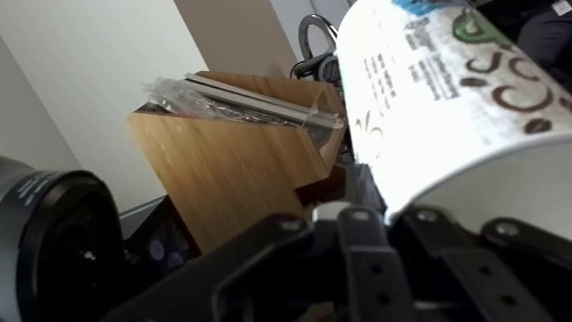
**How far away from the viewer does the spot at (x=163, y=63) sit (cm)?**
99.7

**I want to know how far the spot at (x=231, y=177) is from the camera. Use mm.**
497

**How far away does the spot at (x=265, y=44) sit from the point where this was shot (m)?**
1.309

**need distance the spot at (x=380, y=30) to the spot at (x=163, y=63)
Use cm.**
87.5

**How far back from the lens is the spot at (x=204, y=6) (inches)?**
41.0

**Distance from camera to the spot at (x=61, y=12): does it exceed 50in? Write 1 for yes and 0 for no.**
0

